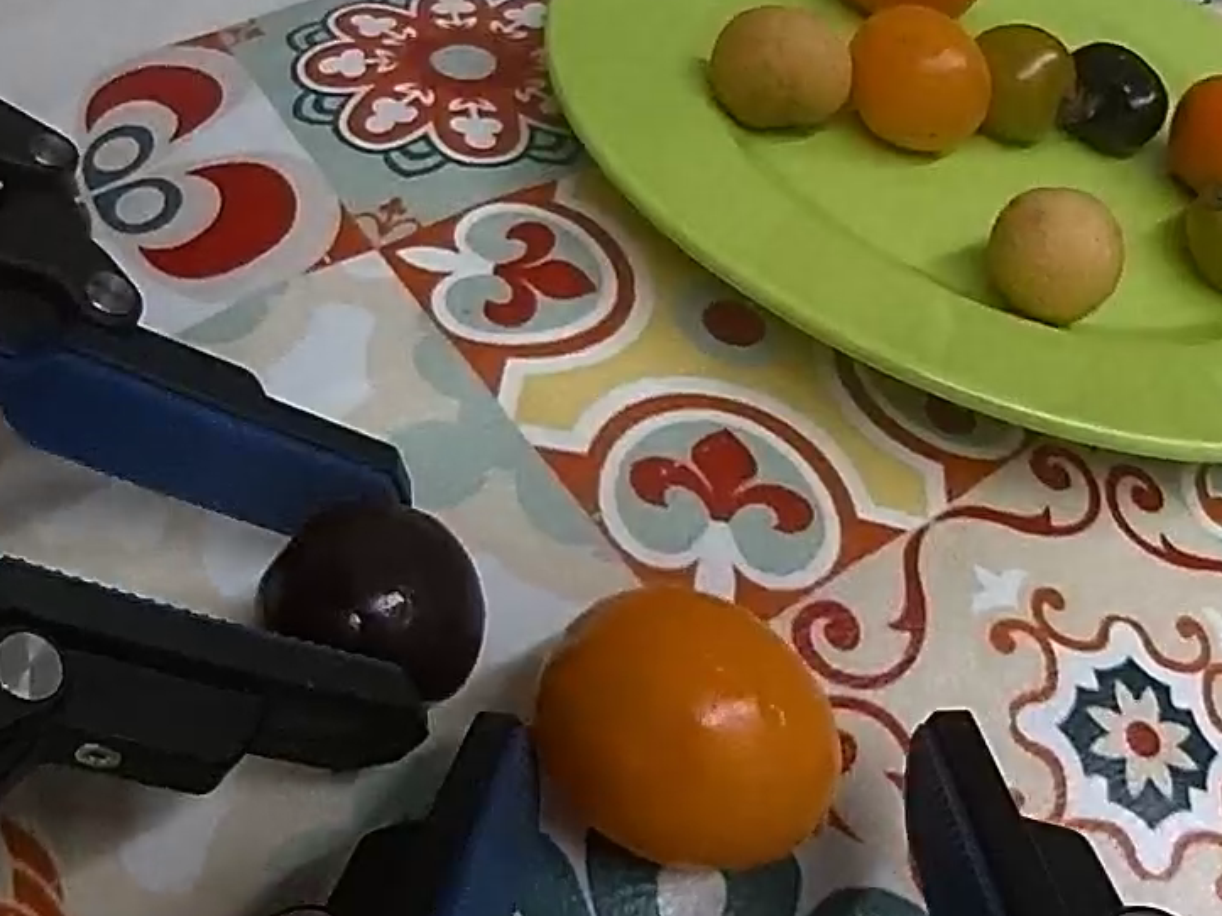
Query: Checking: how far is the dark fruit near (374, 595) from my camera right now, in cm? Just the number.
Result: 11.6
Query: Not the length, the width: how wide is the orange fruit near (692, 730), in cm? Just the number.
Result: 3.7
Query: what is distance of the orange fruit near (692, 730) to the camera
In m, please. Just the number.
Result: 0.110
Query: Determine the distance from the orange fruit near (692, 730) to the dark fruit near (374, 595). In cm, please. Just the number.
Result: 4.0
